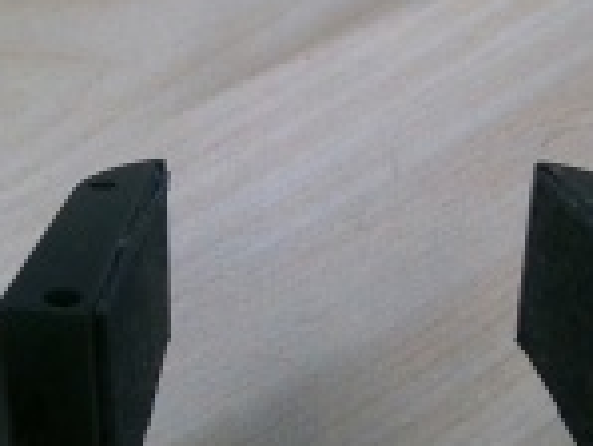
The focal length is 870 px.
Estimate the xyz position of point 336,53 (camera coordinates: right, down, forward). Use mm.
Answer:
(8, -33, 168)

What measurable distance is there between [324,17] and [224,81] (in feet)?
0.084

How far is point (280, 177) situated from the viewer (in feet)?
0.502

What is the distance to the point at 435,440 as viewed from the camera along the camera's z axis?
0.431 feet

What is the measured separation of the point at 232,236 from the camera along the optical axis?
0.146 meters

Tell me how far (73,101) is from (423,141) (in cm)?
6.4

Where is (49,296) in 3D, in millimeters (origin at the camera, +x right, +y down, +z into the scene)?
(-22, 7, 77)

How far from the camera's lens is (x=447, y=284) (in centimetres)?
14.5

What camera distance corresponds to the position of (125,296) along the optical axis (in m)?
0.083

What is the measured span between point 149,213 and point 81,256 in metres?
0.014

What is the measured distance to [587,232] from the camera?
0.088 m

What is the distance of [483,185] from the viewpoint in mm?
155

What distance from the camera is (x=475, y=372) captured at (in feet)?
0.450

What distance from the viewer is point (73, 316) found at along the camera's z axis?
0.073 m

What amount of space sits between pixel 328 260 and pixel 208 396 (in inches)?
1.20

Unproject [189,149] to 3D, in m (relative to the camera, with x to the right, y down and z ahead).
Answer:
(-0.019, -0.013, 0.154)
